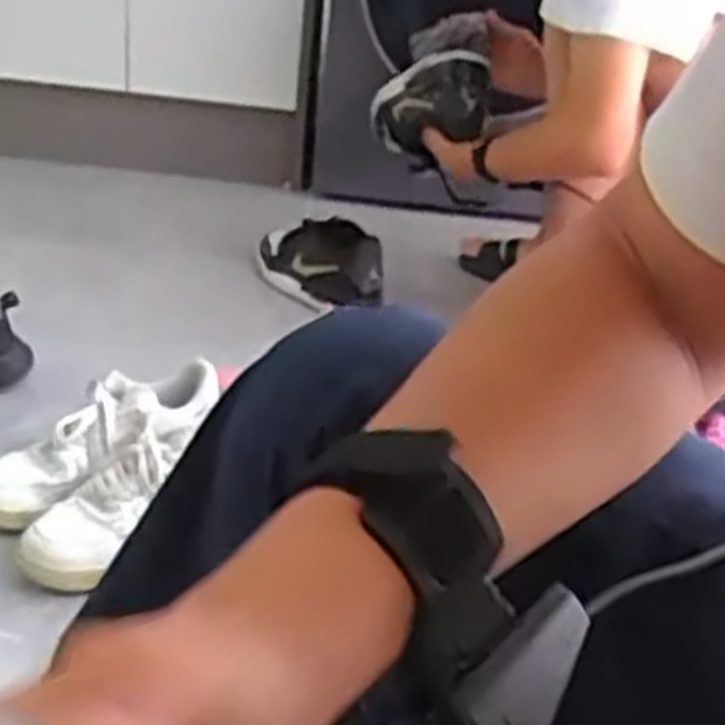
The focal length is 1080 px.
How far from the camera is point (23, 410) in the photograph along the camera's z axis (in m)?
1.412

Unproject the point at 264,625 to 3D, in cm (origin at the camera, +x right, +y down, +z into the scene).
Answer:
(-2.1, 5.8, 23.3)

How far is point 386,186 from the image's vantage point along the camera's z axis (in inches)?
84.85

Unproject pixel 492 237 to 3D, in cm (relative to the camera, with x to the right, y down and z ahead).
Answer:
(24.1, -23.0, 202.6)

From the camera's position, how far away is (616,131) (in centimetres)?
133.4

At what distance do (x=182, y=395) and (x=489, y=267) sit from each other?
0.914m

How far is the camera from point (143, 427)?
1164 mm

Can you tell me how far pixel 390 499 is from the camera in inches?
11.32

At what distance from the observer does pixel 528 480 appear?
0.336 meters

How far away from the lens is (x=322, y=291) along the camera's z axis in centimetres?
181.0

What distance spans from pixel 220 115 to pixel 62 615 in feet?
4.679

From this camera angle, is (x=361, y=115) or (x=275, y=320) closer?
(x=275, y=320)

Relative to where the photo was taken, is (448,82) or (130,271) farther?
(130,271)

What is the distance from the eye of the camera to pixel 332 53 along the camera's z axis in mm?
2187

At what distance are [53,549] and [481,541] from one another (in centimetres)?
82.8

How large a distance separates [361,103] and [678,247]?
73.46 inches

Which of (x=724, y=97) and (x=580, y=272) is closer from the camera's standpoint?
(x=724, y=97)

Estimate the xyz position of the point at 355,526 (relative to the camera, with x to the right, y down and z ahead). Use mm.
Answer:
(-2, 43, 278)

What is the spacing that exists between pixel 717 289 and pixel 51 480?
901mm

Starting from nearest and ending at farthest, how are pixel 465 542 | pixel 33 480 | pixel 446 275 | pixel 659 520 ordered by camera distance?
1. pixel 465 542
2. pixel 659 520
3. pixel 33 480
4. pixel 446 275

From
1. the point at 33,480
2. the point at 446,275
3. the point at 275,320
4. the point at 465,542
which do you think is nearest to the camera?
the point at 465,542

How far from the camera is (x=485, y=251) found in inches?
79.39

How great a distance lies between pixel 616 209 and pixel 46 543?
2.638 feet
